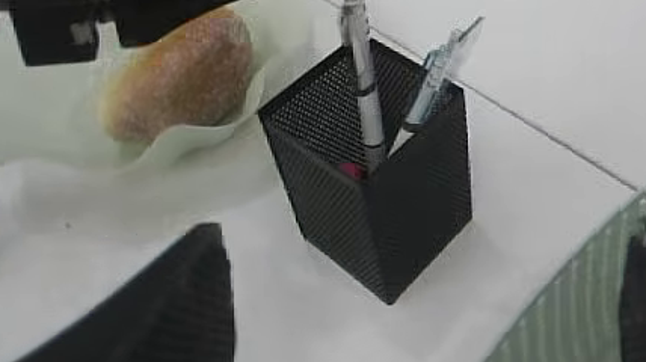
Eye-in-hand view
Operator: Left or right of the gripper: the silver pen at pixel (355, 27)?
Options: right | left
Robot: left
Operator: Left or right of the gripper: the pen holder at pixel (385, 223)?
Options: left | right
Robot: left
Operator: Would the gripper still be short of the silver pen at pixel (355, 27) after advancing 22 in in the direction it points?
Options: No | Yes
Robot: No
